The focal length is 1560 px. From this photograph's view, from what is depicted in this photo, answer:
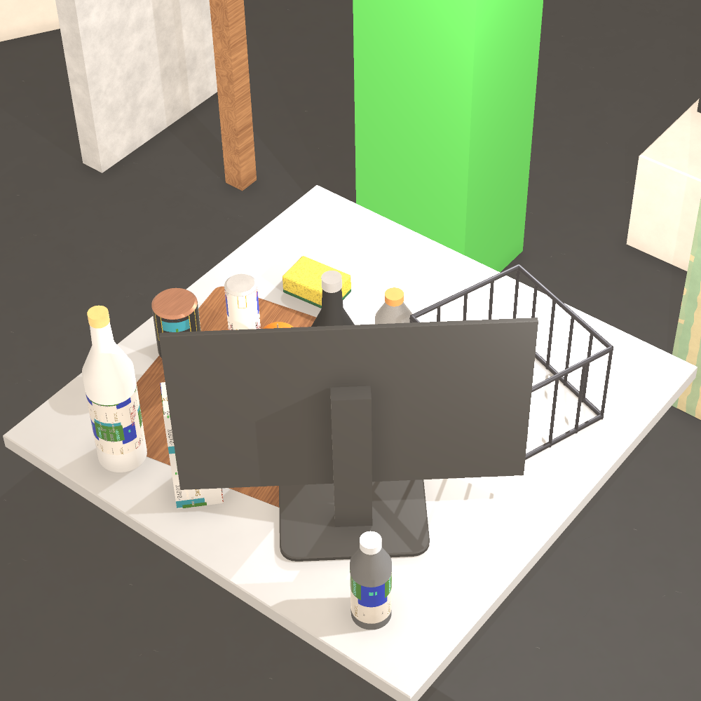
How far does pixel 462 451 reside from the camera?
7.324 ft

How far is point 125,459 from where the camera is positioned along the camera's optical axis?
7.794 feet

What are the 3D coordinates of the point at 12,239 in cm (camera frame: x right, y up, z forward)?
(-87.0, 28.6, 401.0)

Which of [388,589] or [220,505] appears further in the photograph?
[220,505]

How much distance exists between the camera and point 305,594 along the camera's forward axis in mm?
2223

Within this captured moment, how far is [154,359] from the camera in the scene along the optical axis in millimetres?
2571

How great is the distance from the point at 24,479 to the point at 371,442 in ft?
4.707

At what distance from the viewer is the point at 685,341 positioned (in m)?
3.403

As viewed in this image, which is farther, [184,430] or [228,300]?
[228,300]

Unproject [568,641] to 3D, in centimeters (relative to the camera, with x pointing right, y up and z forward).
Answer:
(43.5, -57.9, 309.8)

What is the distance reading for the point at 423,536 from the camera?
7.488 feet

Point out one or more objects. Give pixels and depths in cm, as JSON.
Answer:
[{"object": "bottle", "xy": [371, 583], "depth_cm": 210.4}, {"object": "sponge", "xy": [309, 281], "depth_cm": 264.6}]

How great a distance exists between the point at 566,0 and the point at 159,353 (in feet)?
8.717

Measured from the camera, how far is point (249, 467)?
2.236 meters

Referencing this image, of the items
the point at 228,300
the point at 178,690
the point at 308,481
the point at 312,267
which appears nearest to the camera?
the point at 308,481

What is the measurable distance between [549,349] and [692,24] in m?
2.482

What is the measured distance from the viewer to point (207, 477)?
2247 millimetres

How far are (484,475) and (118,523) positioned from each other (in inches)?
50.41
